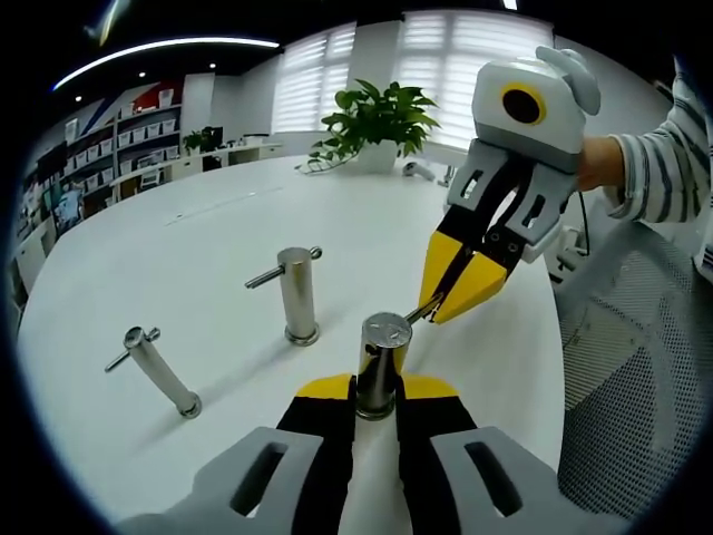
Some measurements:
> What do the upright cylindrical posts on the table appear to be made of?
The posts appear to be made of shiny metal.
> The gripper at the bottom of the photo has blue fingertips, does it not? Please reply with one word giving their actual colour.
Yellow
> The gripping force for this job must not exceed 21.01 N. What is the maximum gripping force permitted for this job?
The maximum gripping force permitted is 21.01 N.
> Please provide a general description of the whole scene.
The photo shows an indoor room with a large white table, on which three cylindrical posts with crossbars stand. Two grippers are at work around the nearest post, one of them held by a person in a striped sleeve. A leafy plant, windows with blinds and shelves of containers can be seen in the background.
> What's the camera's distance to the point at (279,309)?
180 mm
